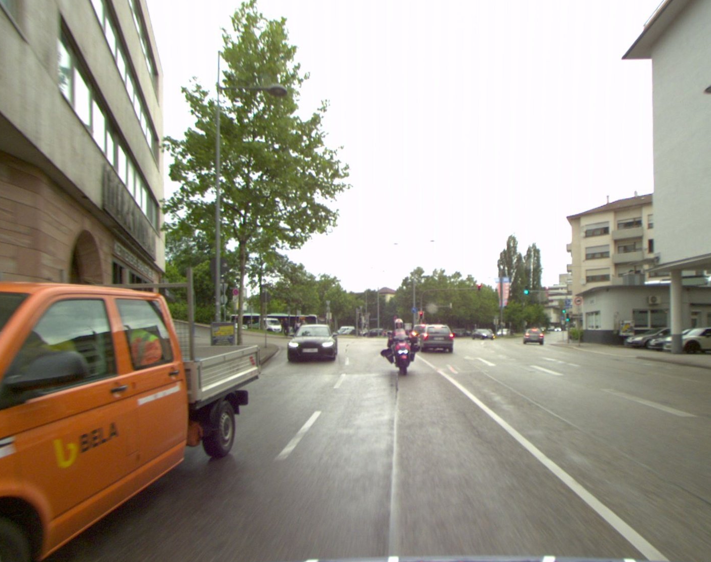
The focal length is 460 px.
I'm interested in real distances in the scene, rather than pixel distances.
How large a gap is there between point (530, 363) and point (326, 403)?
9.90 meters

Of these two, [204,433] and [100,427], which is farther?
[204,433]

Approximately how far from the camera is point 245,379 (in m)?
6.23

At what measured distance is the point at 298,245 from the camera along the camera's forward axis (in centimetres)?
2116

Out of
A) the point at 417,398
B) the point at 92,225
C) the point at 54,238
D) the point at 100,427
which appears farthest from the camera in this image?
the point at 92,225

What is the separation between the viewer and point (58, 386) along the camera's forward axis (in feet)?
8.97

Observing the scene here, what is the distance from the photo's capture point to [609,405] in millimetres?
8303

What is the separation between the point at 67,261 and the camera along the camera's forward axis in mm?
11092

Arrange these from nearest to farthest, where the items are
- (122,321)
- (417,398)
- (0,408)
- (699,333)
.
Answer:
1. (0,408)
2. (122,321)
3. (417,398)
4. (699,333)

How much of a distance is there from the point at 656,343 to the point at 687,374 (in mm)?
14758

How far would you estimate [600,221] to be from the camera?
2199 inches

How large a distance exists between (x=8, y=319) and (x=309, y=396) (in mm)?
8207

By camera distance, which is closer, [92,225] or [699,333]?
[92,225]

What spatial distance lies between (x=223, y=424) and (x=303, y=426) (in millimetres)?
2193

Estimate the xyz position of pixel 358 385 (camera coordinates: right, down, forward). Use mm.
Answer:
(141, 2838, 12199)

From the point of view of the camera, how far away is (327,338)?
19598 mm

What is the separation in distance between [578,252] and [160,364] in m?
62.2

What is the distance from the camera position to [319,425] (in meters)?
7.60

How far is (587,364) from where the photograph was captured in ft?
51.8

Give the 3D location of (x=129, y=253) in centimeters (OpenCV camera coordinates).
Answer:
(-829, -89, 1822)

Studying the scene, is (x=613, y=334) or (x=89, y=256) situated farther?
(x=613, y=334)

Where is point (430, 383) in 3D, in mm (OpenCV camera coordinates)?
(2045, 2741, 11918)

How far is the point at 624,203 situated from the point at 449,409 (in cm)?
5572
